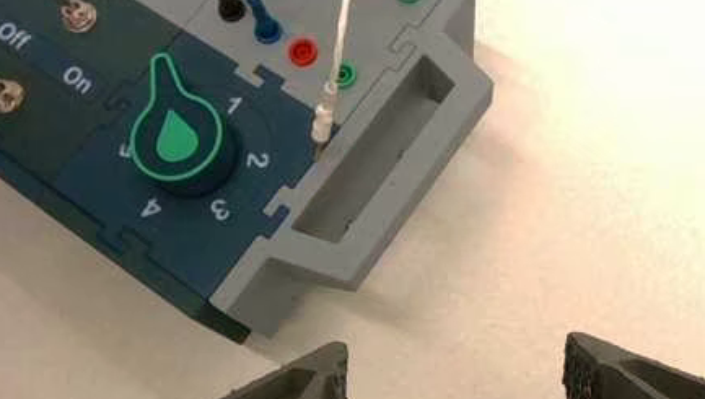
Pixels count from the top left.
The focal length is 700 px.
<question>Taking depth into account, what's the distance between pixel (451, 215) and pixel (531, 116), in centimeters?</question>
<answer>7.9 cm.</answer>
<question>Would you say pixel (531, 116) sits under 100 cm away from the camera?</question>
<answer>Yes.</answer>
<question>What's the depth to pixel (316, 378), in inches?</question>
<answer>4.5 in.</answer>
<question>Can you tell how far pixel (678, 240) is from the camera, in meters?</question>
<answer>0.371 m.</answer>
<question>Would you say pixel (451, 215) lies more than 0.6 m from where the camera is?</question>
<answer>No.</answer>
